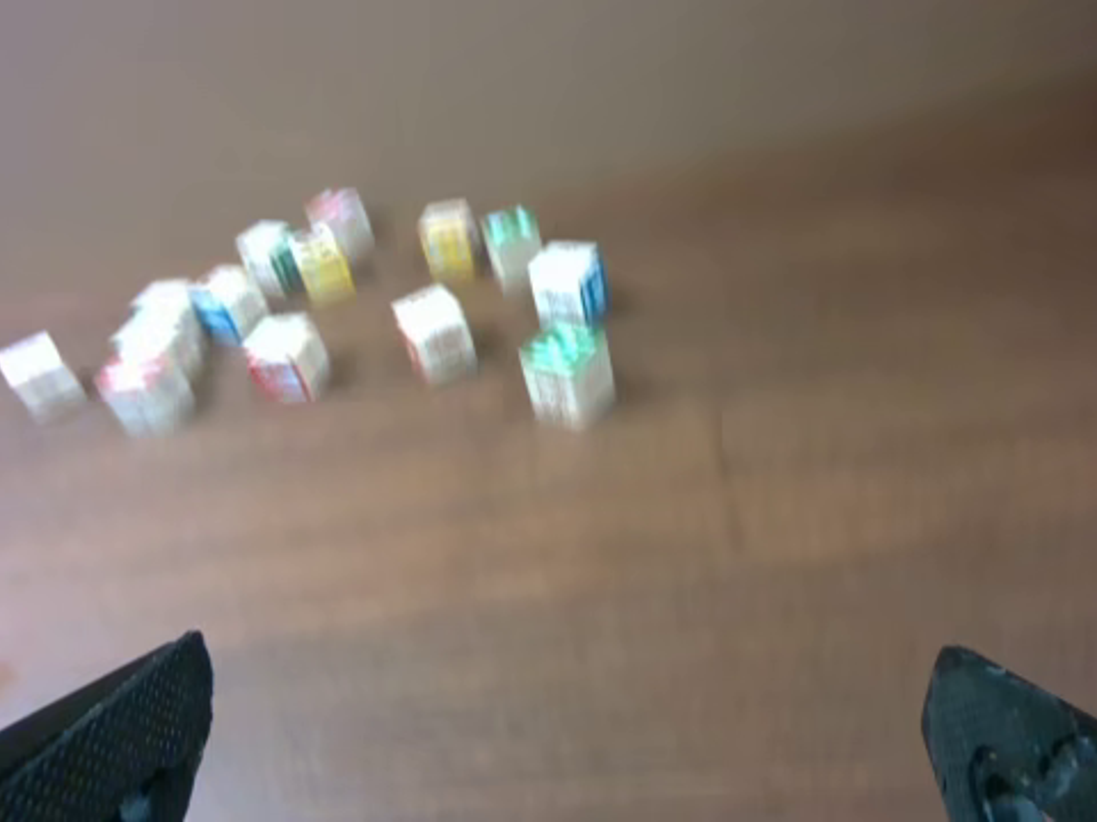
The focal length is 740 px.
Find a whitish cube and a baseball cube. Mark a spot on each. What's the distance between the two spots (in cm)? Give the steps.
Whitish cube: pixel (44, 384), depth ≈ 43.7 cm
Baseball cube: pixel (426, 311), depth ≈ 39.2 cm
Offset across the image ≈ 24.0 cm
Depth offset = 43.7 - 39.2 = 4.5 cm
Straight-line distance = √(offset across the image² + depth offset²) = √(24.0² + 4.5²) = 24.4 cm
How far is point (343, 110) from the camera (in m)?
0.534
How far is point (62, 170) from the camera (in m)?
0.545
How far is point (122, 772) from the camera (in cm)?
7.7
